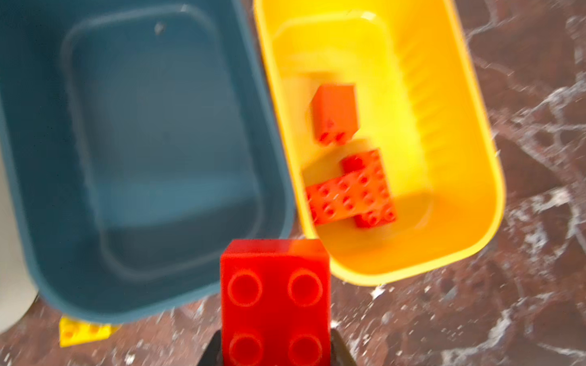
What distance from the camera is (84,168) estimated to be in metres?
0.212

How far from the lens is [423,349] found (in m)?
0.258

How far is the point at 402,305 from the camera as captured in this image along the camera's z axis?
260 millimetres

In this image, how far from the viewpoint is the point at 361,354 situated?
0.245m

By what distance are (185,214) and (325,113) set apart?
0.471 ft

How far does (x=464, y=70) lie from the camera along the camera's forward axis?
23.1 centimetres

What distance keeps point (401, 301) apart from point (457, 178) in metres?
0.117

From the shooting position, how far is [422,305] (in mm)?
264

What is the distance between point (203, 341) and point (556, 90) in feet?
1.503

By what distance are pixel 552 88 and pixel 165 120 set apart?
0.429 m

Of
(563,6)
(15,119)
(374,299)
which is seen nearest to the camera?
(15,119)

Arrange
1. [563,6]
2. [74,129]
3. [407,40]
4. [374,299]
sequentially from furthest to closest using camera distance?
1. [563,6]
2. [407,40]
3. [374,299]
4. [74,129]

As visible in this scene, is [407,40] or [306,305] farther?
[407,40]

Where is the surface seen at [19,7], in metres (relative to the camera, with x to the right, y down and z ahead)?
(-0.193, -0.115, 0.183)

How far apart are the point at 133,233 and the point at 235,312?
0.183m

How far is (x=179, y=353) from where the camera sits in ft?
0.700

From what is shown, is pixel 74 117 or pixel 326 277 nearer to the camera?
pixel 326 277

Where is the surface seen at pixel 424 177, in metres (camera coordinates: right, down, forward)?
(0.130, -0.005, 0.279)

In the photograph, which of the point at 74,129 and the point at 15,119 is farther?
the point at 74,129

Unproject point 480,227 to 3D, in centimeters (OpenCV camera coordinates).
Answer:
(14.5, 3.3, 22.0)

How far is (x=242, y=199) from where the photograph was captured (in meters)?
0.238

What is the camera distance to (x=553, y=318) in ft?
0.960

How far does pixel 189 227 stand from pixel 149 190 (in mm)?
45
